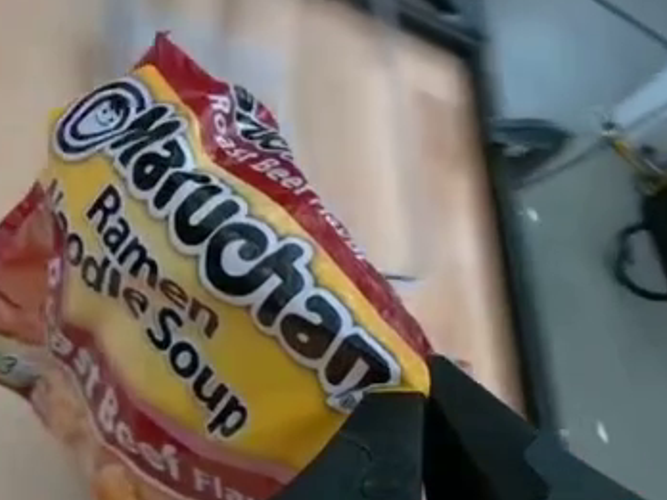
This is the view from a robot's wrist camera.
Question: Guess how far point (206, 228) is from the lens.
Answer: 102 mm

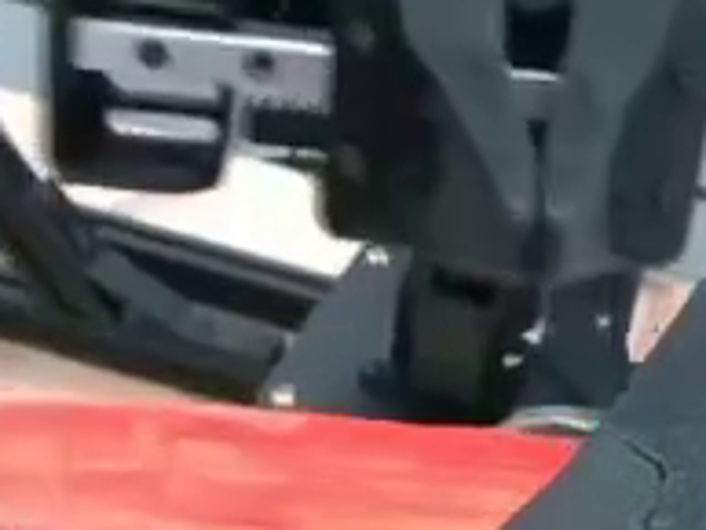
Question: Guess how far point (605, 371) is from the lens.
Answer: 474 mm

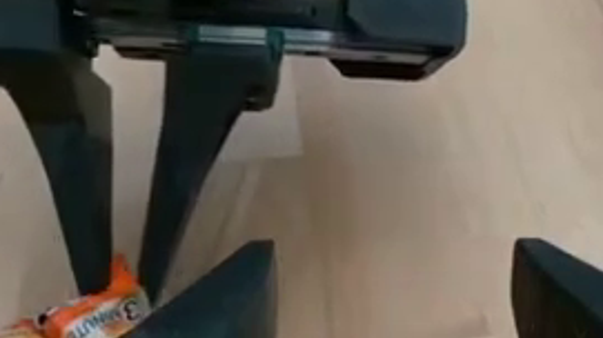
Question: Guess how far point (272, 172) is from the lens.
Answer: 245 mm

